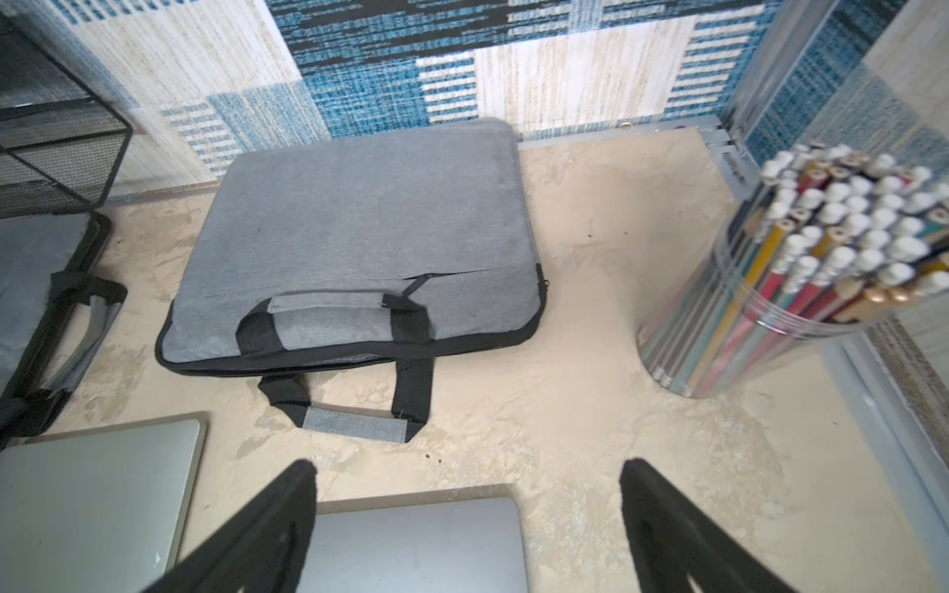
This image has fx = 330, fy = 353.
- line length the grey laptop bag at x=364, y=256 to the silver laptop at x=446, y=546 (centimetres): 26.7
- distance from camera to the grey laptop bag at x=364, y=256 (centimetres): 36.9
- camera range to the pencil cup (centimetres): 20.8
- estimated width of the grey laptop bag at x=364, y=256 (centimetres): 41.0
